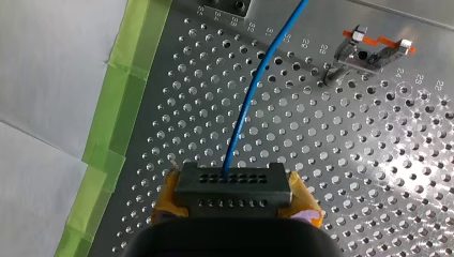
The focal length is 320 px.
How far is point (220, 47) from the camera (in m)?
0.36
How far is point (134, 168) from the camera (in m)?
0.38
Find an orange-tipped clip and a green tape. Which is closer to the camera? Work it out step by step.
Orange-tipped clip: at (402, 48), depth ≈ 17.6 cm
Green tape: at (131, 59), depth ≈ 37.2 cm
Compare the depths: 17.6 < 37.2
Closer: orange-tipped clip
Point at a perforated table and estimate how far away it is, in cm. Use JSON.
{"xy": [348, 161], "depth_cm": 34.3}
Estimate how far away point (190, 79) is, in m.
0.36
